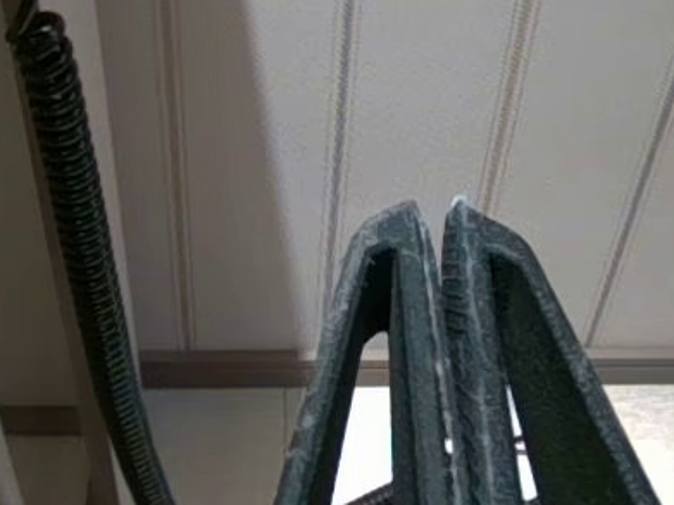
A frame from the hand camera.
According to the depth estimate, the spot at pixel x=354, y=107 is 839 millimeters from the camera.
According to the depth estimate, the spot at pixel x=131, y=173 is 890 millimeters from the camera.
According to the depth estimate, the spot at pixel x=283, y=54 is 801 millimeters from the camera.
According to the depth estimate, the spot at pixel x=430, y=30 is 787 millimeters from the camera.
